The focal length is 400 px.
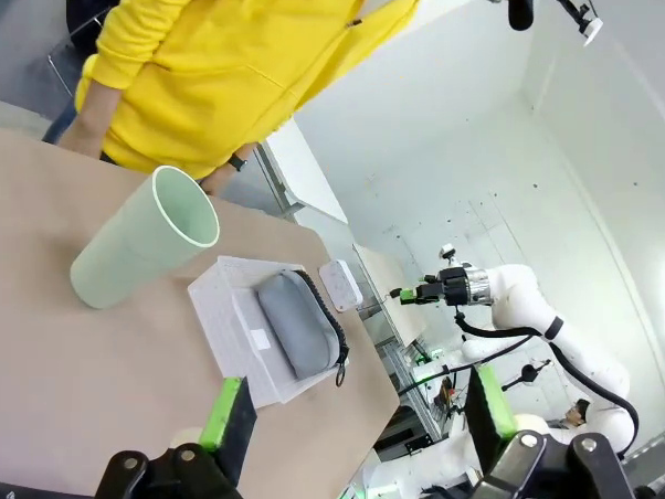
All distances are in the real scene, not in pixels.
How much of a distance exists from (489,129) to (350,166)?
4.201 ft

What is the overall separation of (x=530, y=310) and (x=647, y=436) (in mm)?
3100

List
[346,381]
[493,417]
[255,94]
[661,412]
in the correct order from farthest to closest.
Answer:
[661,412] → [346,381] → [255,94] → [493,417]

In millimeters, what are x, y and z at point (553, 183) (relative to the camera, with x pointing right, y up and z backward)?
(1843, 555, -2960)

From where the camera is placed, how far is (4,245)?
303mm

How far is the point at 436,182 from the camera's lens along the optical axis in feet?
11.18

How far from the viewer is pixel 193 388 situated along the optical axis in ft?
1.50

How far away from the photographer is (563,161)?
2.93 metres

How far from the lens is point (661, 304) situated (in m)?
2.26

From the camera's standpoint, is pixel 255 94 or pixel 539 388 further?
pixel 539 388

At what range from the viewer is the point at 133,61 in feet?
1.71

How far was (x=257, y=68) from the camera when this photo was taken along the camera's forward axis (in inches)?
24.20

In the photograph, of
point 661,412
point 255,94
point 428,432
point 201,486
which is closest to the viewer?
point 201,486

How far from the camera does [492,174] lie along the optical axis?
10.504ft

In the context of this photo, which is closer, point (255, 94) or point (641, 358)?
point (255, 94)

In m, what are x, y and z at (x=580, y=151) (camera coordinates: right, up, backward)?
(1.889, 0.755, -2.589)

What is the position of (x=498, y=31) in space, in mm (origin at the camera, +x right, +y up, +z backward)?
(1100, 1450, -2224)

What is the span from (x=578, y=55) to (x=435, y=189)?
172.6 centimetres

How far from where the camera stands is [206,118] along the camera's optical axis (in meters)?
0.66

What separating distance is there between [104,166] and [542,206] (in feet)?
10.63

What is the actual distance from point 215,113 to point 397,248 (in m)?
2.96

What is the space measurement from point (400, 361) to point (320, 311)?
4.735 feet

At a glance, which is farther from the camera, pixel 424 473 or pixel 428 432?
pixel 428 432
